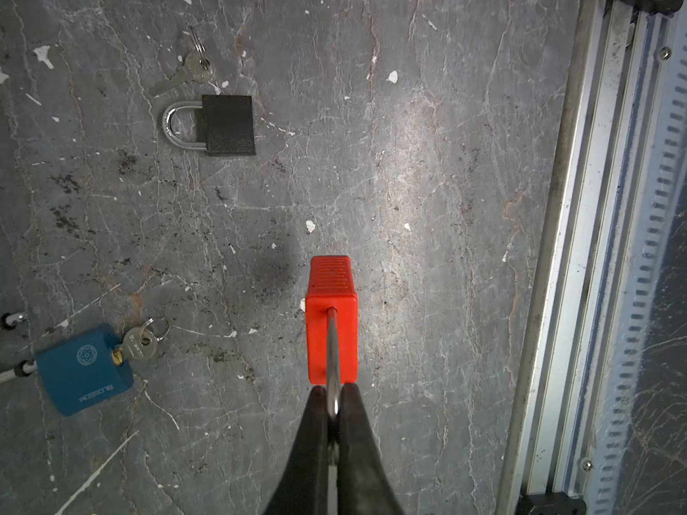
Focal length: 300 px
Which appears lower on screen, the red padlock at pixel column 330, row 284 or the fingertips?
In the 2D image, the fingertips appear lower than the red padlock at pixel column 330, row 284.
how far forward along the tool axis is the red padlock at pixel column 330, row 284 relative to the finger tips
Estimated 0.040 meters.
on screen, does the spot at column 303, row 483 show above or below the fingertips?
The spot at column 303, row 483 appears below the fingertips in the image.
